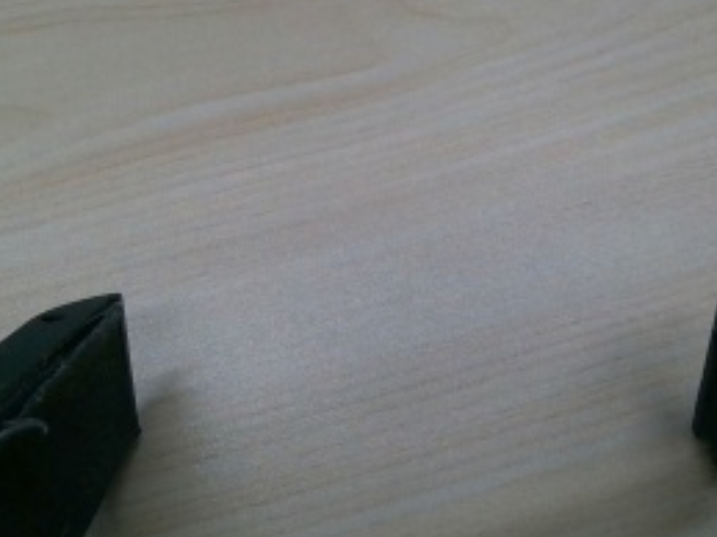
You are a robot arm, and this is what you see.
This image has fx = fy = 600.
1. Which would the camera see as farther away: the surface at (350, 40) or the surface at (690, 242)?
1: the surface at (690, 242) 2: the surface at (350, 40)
2
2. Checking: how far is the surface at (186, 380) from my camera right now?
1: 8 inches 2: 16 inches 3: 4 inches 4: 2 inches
3
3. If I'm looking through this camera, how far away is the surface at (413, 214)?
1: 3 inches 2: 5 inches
2
